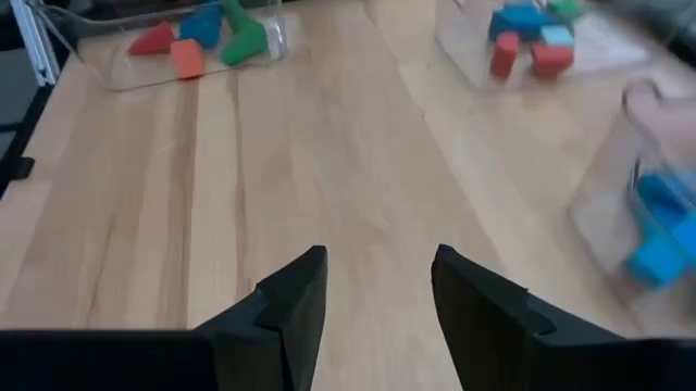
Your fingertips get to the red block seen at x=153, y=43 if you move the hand 0.242 meters left, 0.080 meters up and 0.351 meters forward.
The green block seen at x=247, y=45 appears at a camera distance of 0.438 meters.
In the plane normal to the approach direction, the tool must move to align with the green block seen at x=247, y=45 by 0.139 meters left and 0.080 meters up.
